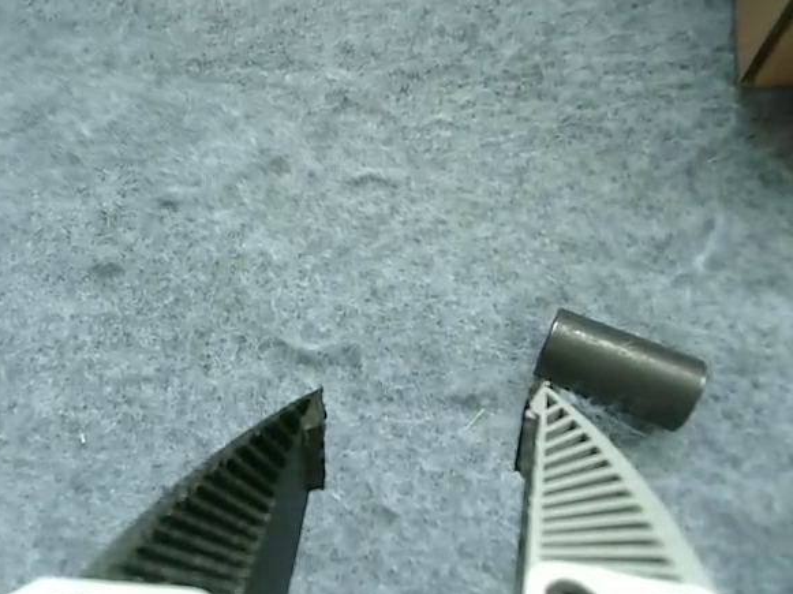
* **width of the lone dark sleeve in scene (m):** 0.017
